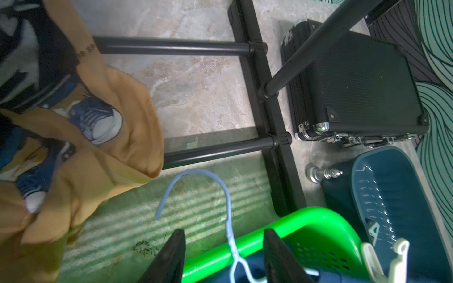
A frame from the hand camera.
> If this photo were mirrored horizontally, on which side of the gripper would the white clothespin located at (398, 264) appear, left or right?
left
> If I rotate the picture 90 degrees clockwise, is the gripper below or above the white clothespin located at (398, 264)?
above
